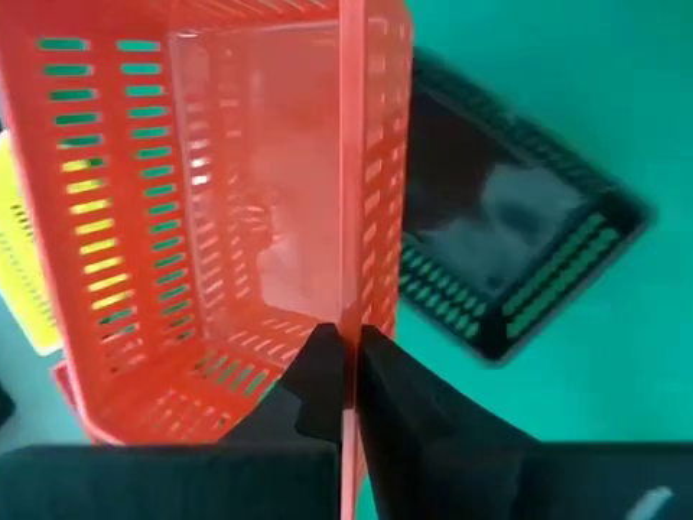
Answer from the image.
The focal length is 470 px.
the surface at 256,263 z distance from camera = 19.5 centimetres.
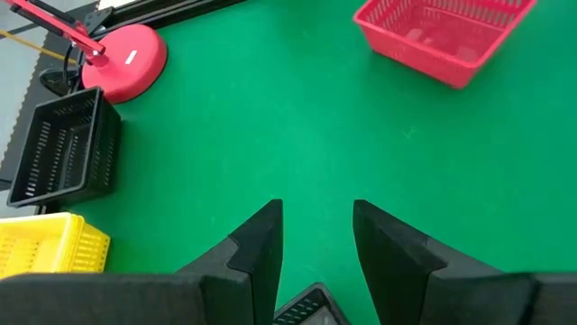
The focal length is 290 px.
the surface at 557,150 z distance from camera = 28.0 centimetres.
